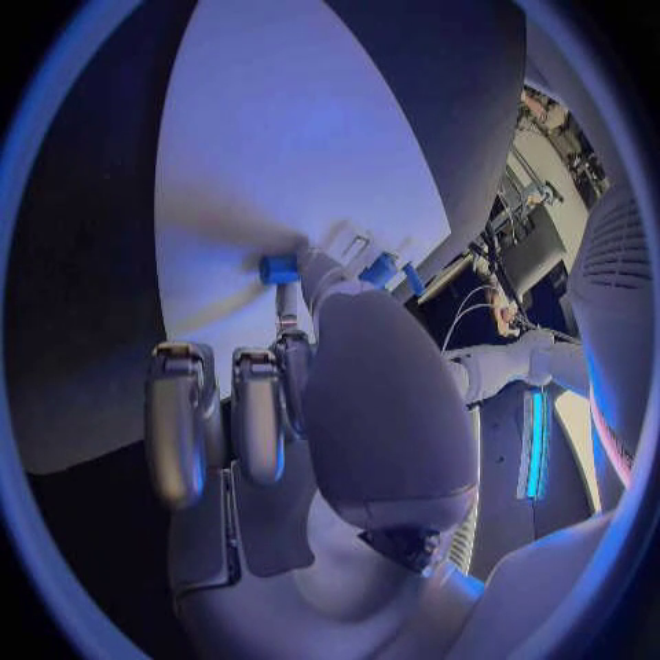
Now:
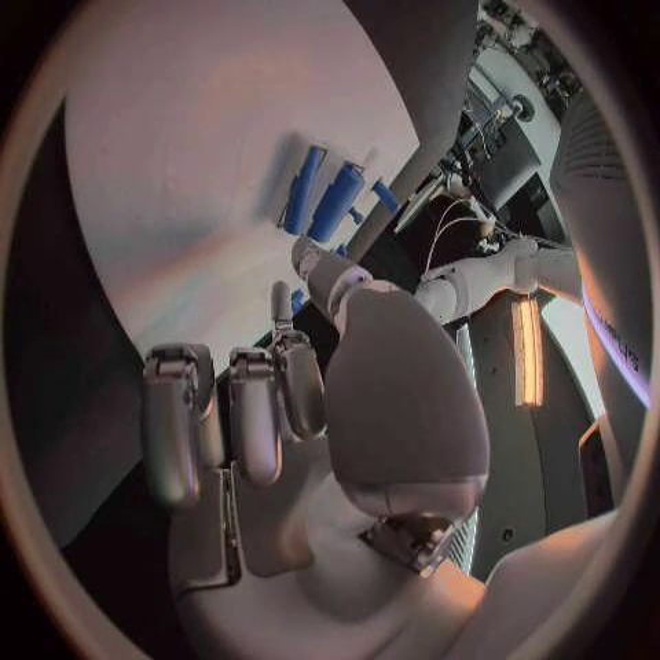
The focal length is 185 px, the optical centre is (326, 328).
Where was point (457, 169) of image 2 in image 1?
[484, 253]
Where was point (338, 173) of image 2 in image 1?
[375, 261]
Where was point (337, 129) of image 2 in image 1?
[379, 220]
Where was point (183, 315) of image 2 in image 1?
[217, 342]
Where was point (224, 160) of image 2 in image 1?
[285, 232]
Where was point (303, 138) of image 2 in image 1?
[350, 225]
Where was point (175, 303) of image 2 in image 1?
[214, 330]
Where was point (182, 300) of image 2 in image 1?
[220, 330]
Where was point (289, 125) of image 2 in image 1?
[341, 214]
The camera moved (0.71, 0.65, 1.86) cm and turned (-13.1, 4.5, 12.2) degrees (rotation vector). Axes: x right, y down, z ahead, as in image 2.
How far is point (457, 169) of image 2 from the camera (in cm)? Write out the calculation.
In image 1: (484, 253)
Lens distortion: too large to triangulate
Depth by eye ~ 58.5 cm
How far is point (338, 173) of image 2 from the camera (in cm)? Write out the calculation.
In image 1: (375, 261)
Lens distortion: too large to triangulate
Depth by eye ~ 12.3 cm
